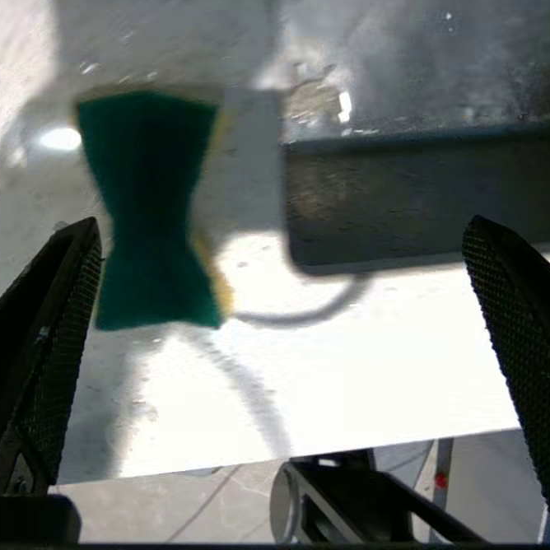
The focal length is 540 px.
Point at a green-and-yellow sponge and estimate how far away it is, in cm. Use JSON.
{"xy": [144, 127], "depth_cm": 20.6}
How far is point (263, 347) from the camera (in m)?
0.249
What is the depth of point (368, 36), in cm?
40.6
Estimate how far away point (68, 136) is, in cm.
20.8
